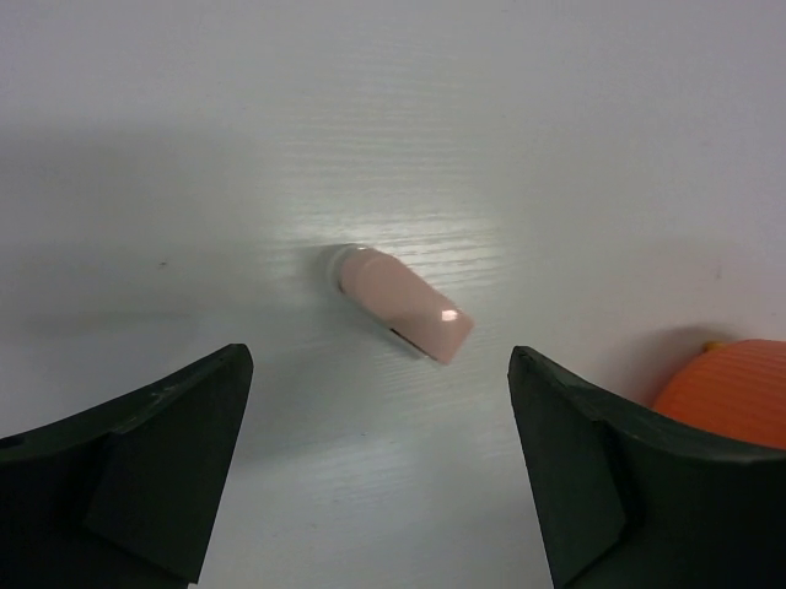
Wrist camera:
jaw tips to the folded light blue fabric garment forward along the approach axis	Not in the image
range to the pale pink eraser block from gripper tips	3.6 cm
